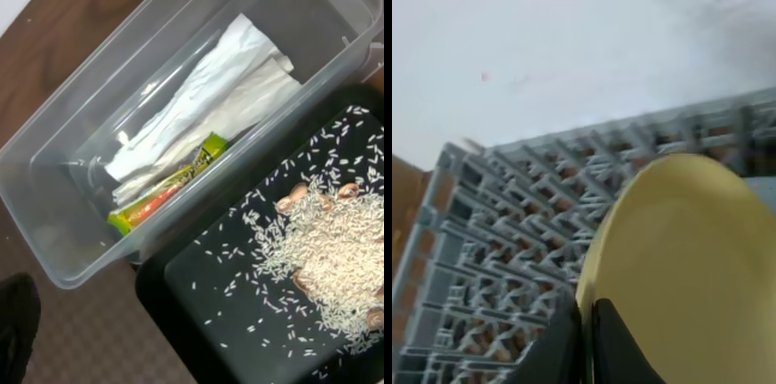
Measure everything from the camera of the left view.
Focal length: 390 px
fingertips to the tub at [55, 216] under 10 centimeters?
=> No.
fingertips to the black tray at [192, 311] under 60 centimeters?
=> Yes.
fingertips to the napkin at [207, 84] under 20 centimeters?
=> No.
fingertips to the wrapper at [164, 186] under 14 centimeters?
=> No.
